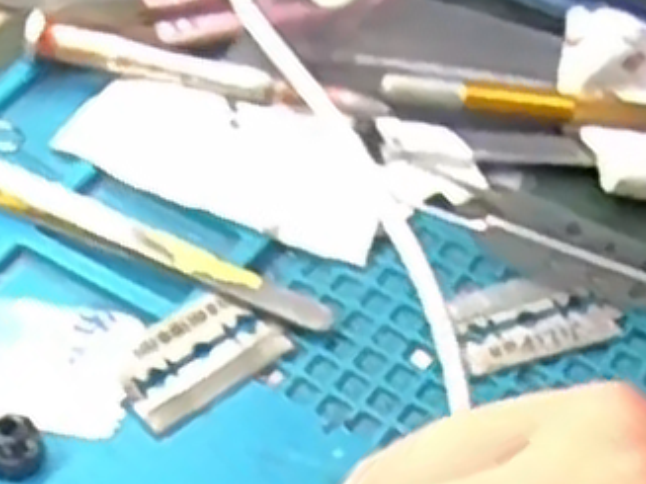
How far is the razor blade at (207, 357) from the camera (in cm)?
31.6
